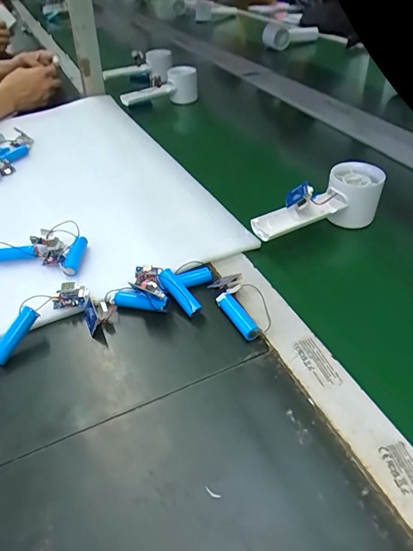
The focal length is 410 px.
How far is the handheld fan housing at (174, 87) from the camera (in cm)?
80.4
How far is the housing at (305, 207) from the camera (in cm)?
45.1
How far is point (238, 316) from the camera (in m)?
0.35
